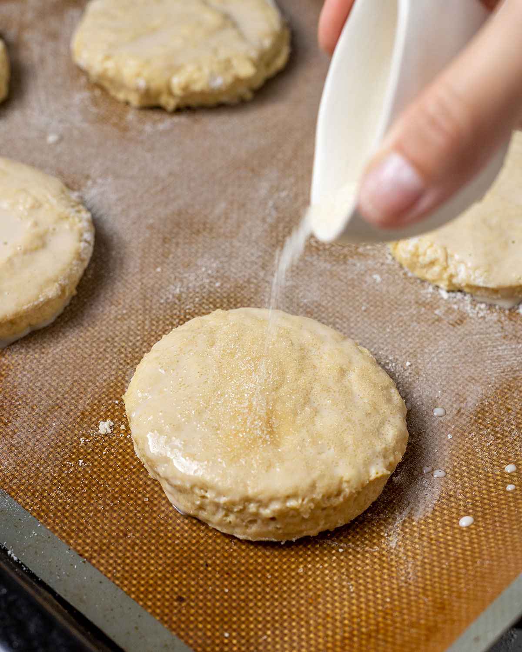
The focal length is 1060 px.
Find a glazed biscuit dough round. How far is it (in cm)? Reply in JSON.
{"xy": [265, 424], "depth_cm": 25.3}
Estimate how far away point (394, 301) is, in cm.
30.4
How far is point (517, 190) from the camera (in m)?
0.311
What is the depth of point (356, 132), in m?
0.243
